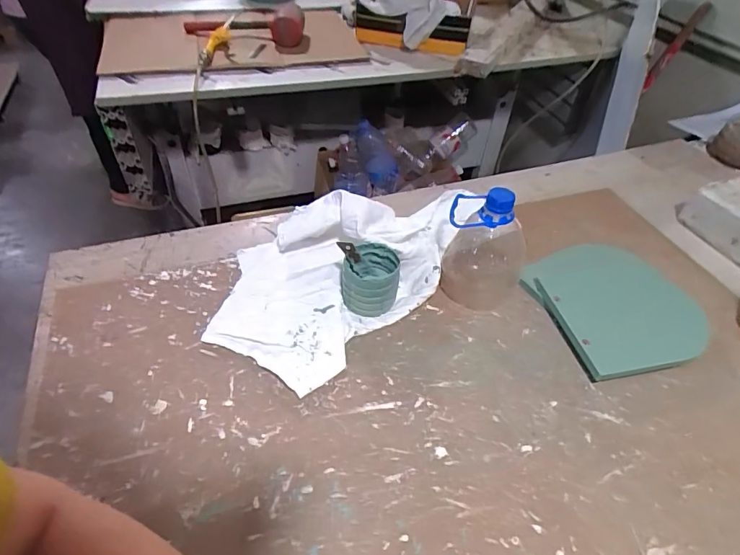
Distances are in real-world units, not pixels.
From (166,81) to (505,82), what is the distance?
1.01 metres

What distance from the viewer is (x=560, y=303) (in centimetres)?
54.0

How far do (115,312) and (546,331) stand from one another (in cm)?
51.1

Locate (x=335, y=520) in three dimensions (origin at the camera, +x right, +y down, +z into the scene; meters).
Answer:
(-0.030, 0.207, 0.381)

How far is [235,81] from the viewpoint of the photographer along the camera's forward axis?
3.751 feet

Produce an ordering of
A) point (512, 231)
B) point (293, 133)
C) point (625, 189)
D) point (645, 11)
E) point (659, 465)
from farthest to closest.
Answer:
point (293, 133) > point (645, 11) > point (625, 189) > point (512, 231) > point (659, 465)

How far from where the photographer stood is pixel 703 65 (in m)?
1.11

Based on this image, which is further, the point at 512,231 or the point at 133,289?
the point at 512,231

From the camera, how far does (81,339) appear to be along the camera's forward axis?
0.50m

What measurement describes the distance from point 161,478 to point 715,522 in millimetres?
491

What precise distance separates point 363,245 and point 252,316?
0.15 metres

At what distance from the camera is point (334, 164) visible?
1.66m

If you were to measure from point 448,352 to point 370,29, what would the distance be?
3.721 feet

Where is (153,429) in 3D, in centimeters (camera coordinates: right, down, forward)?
(-20.7, 14.6, 42.8)

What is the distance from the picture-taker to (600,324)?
0.52 metres

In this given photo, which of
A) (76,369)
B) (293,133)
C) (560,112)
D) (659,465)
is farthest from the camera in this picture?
(293,133)

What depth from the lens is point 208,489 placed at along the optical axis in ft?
1.29

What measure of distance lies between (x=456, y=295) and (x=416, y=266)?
6.8 centimetres

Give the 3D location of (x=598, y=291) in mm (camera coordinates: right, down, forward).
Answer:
(277, 17, 542)

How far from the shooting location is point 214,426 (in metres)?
0.43

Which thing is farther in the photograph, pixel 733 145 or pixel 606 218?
pixel 733 145

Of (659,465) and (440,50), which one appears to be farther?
(440,50)

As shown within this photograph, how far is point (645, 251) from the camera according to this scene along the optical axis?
619mm
